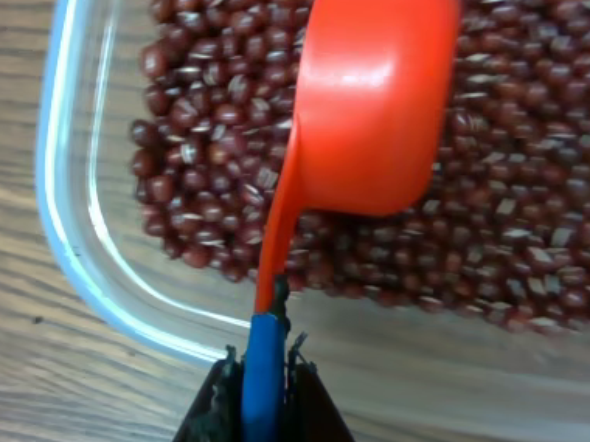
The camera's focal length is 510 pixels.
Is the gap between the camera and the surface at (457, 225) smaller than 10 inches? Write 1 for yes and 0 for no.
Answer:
1
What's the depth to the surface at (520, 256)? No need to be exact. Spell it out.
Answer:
Five inches
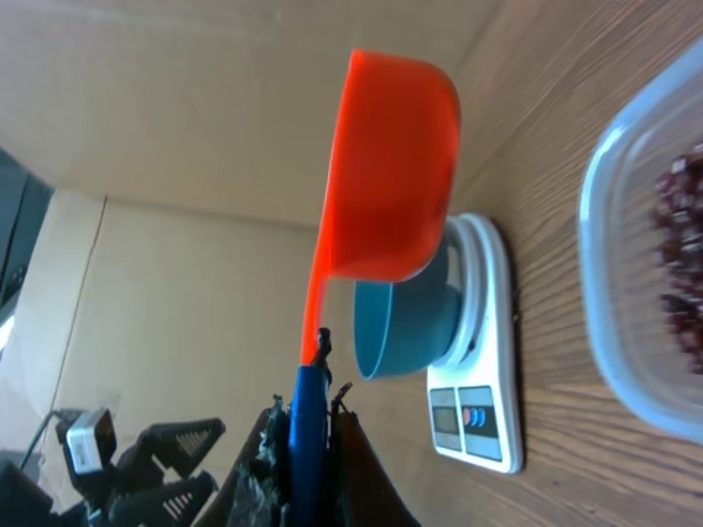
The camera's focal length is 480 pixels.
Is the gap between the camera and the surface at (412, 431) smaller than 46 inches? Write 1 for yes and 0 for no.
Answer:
1
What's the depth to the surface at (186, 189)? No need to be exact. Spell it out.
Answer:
Forty-one inches
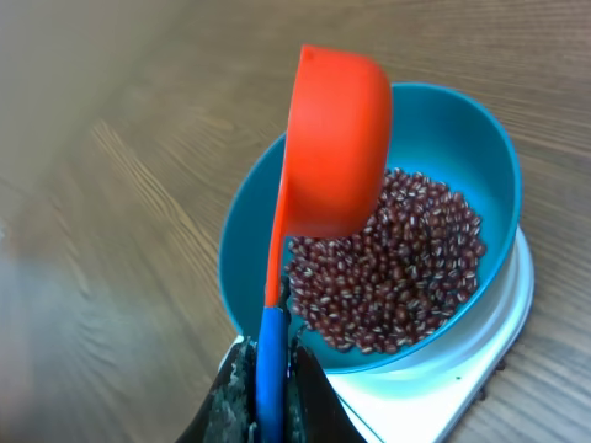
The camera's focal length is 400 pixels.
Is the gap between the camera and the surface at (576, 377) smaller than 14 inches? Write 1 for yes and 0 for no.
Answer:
1
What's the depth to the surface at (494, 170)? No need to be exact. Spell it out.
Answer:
Eight inches
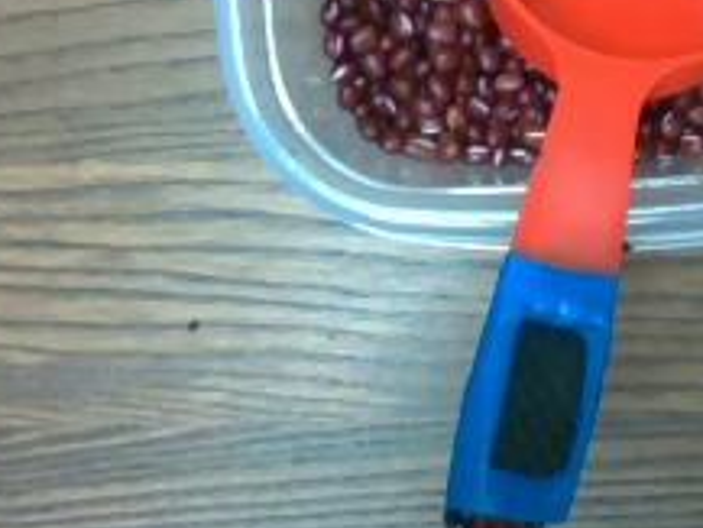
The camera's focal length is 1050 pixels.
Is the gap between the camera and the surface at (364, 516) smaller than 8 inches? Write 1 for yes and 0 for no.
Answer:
0
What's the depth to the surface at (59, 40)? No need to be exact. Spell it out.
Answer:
Twelve inches
